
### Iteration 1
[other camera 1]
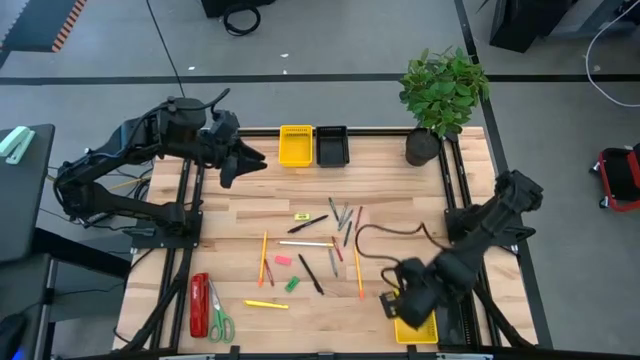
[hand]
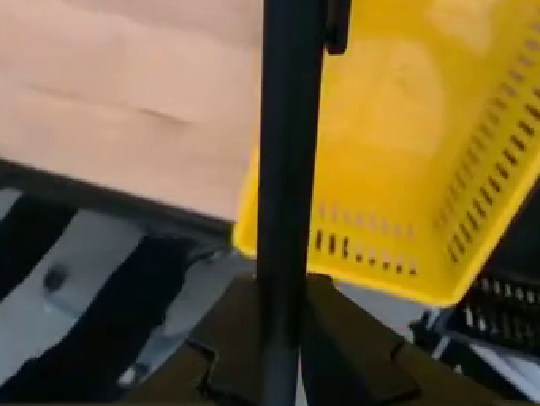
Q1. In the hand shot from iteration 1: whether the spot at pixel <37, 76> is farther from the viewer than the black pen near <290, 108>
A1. Yes


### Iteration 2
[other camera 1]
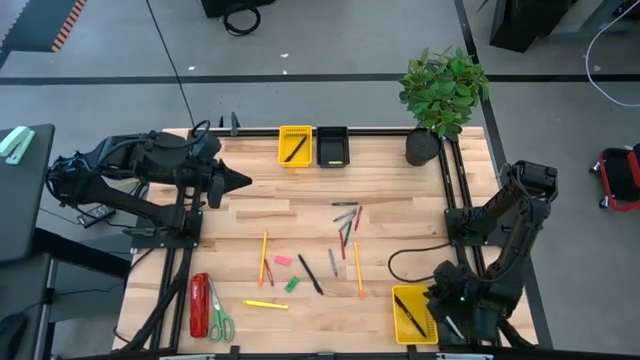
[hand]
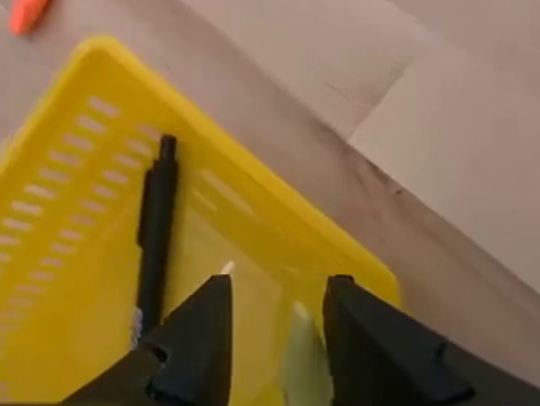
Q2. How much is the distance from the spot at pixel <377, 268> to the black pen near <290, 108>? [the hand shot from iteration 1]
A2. Approximately 18 centimetres

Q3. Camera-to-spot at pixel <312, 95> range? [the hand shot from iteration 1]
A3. Approximately 8 centimetres

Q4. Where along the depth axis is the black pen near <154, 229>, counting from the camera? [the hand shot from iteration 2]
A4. Approximately 19 centimetres

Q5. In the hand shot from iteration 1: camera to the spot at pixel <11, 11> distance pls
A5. Approximately 26 centimetres

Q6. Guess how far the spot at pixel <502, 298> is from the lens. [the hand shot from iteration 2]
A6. Approximately 16 centimetres

